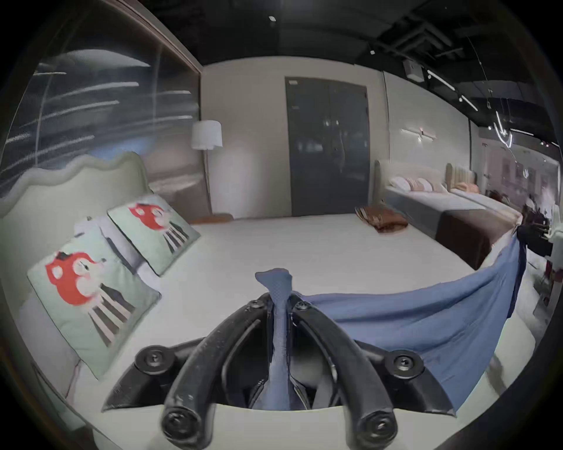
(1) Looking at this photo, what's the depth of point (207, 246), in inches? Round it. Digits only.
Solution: 34
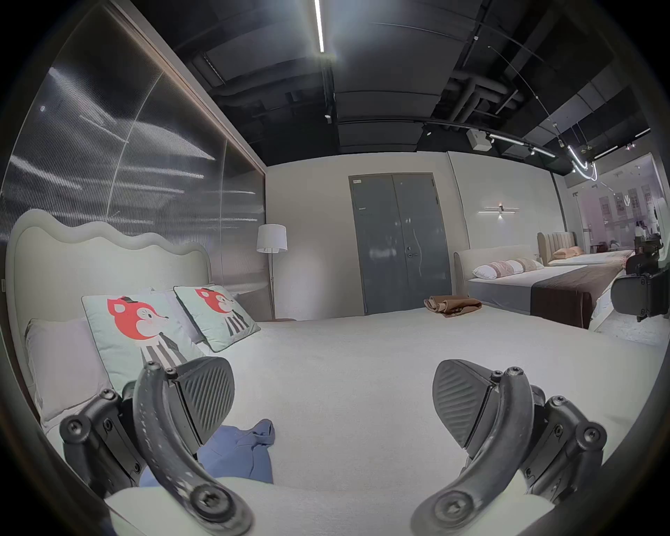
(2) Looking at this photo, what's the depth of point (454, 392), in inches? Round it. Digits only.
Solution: 3
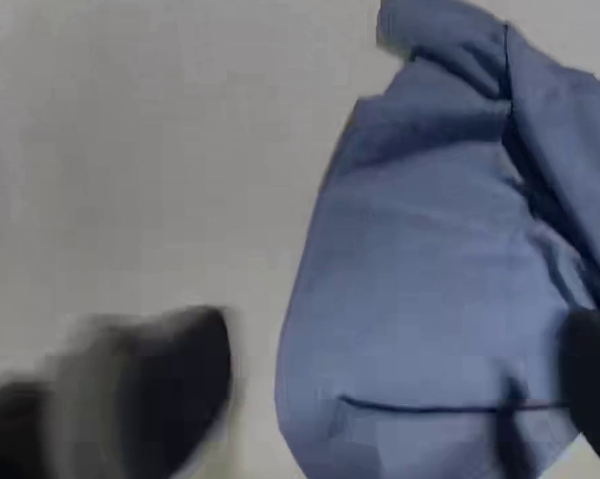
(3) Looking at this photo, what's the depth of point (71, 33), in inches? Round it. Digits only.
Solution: 10
